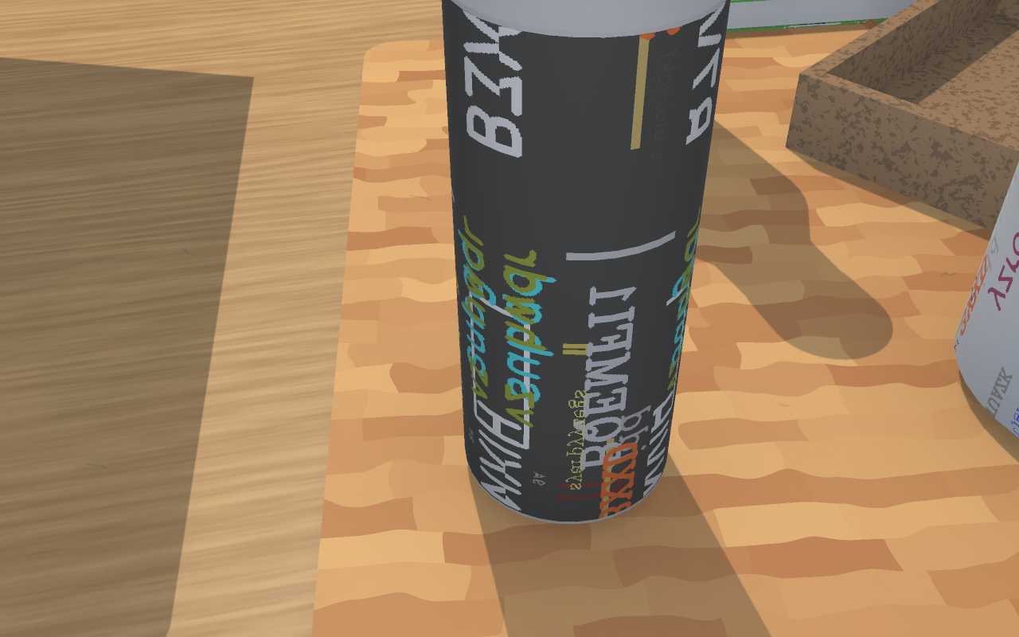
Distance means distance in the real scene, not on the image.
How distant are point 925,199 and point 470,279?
0.22 m

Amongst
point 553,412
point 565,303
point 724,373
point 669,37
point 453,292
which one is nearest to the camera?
point 669,37

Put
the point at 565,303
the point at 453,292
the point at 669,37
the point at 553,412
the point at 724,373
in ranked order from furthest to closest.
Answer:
1. the point at 453,292
2. the point at 724,373
3. the point at 553,412
4. the point at 565,303
5. the point at 669,37

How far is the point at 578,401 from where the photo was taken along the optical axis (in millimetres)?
216

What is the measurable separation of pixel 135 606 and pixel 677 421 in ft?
0.47

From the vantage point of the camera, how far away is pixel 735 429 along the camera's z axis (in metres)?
0.27

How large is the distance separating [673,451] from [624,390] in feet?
0.18

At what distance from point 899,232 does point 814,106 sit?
0.06 metres

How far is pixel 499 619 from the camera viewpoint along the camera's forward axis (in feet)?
0.75

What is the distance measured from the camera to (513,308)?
0.20 metres

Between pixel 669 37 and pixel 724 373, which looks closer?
pixel 669 37

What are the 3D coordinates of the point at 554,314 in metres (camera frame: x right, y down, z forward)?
(0.009, -0.001, 0.202)

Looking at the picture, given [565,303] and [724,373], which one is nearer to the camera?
[565,303]

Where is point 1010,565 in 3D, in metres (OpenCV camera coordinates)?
(0.119, 0.059, 0.238)

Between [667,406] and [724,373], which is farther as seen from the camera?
[724,373]

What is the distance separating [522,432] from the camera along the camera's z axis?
8.92 inches

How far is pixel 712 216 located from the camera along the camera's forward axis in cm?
35.2

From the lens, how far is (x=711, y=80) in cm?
18.2

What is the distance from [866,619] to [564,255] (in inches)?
4.44

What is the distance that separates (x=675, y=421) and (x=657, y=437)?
0.04m

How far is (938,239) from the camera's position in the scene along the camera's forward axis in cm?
34.0

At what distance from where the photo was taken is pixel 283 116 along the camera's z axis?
41.0 cm

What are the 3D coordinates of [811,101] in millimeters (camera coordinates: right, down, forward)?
(112, -80, 370)
